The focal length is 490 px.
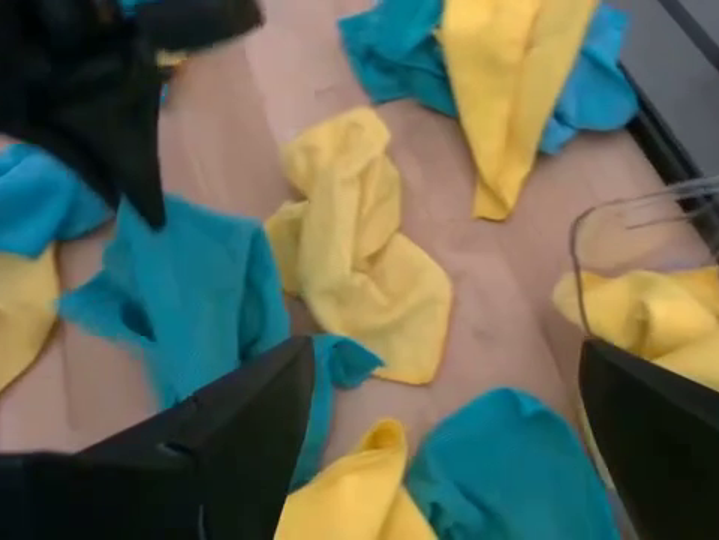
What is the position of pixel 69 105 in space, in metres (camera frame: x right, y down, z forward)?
(-0.125, -0.071, 0.223)

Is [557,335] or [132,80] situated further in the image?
[557,335]

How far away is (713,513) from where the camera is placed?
0.06 metres

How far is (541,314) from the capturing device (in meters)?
0.35

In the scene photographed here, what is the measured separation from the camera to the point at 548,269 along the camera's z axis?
0.36m

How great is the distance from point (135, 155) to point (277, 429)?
0.678 ft

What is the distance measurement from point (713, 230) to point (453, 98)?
0.24 m

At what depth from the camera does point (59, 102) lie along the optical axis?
0.736ft

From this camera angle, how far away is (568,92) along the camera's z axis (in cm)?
37.9

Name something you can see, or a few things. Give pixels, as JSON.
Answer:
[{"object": "clear basket", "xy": [704, 210]}]

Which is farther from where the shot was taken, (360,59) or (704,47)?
(704,47)

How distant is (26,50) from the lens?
0.695 feet

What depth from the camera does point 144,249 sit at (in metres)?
0.27

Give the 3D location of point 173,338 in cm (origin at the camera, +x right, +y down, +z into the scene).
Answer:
(-9.8, 3.6, 26.9)

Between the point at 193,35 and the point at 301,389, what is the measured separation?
0.16 metres

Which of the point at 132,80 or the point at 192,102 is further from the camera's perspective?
the point at 192,102

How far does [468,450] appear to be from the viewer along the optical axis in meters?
0.31

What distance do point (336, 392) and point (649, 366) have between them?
0.897ft
